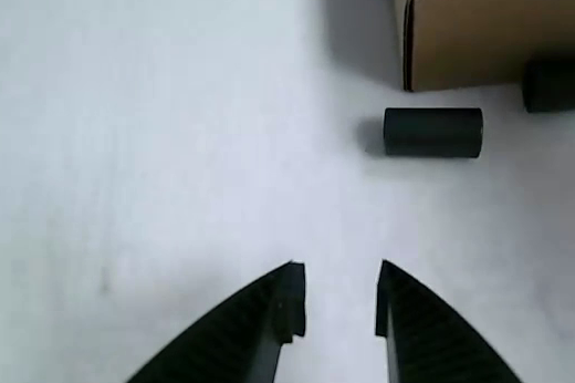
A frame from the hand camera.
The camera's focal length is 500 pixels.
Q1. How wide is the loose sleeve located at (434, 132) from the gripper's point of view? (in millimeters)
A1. 18 mm

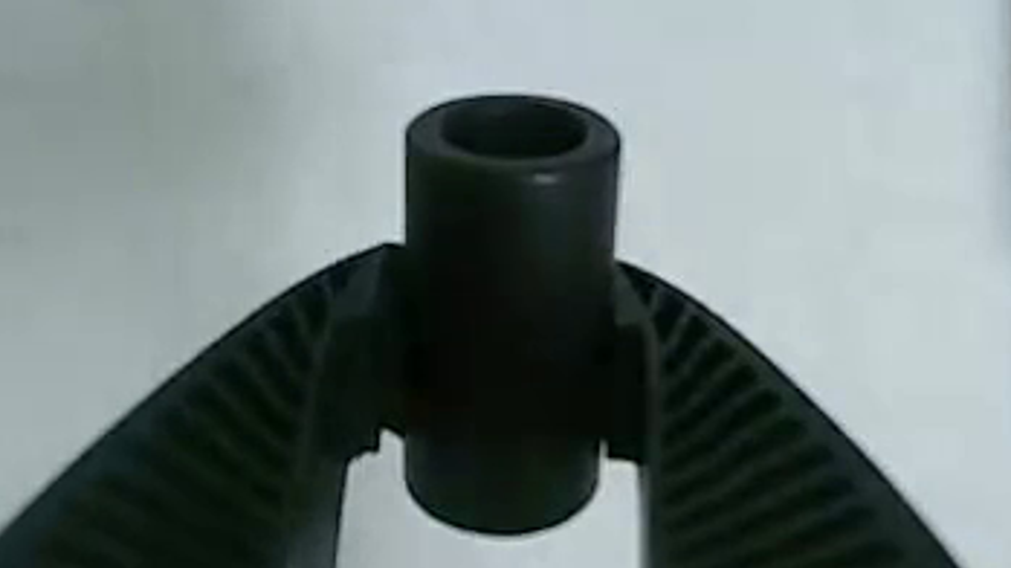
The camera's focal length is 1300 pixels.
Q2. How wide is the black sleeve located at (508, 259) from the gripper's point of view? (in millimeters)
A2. 22 mm

